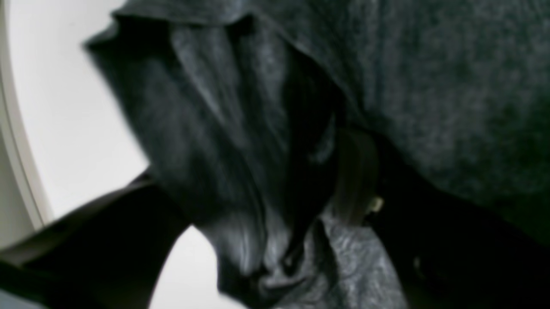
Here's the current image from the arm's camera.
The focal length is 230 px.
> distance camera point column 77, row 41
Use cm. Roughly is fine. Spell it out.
nineteen centimetres
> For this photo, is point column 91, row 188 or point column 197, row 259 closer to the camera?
point column 197, row 259
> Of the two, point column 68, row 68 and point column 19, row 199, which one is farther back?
point column 19, row 199
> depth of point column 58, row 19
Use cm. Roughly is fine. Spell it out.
nineteen centimetres
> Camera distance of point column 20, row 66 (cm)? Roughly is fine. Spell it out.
twenty-four centimetres
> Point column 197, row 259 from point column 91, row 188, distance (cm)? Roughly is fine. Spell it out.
sixteen centimetres
